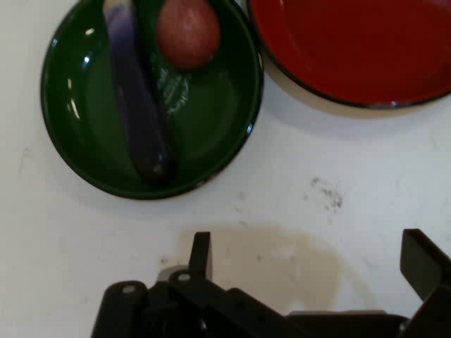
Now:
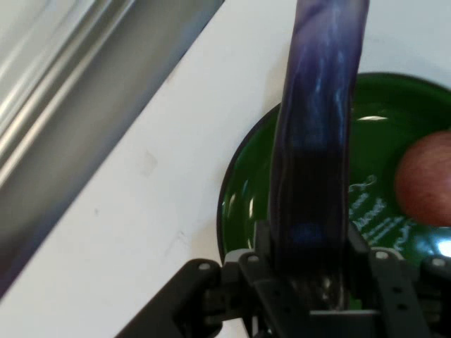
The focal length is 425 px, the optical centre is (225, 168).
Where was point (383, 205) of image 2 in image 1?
[166, 72]
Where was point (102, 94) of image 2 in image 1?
out of view
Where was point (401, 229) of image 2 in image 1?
[183, 84]
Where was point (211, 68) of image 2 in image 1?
[14, 15]
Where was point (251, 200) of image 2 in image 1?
[71, 101]
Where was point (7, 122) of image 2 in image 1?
out of view
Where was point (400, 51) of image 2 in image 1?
out of view
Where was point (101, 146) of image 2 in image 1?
out of view
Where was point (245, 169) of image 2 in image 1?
[55, 76]
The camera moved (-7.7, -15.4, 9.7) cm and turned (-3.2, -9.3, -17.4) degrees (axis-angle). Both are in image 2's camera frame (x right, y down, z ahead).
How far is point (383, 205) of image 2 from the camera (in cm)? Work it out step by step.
Same point in image 1: (166, 72)
Lens distortion: small
With the camera's turn undone = (166, 72) rotated by (3.2, 9.3, 17.4) degrees = (269, 44)
Shift in y = 44 - 205 = -161 px
Pixels from centre = 44 - 168 = -124 px
Depth = (focal length * move down - pixels from centre * move ahead) / shift = (425 * (-15.4) - (-124) * 9.7) / (-161) = (-6545 - (-1202.8)) / (-161) = -5342.2 / (-161) = 33.2 cm
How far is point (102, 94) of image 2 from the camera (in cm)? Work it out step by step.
Same point in image 1: out of view, so can't triangulate
Depth by eye: about 42.2 cm
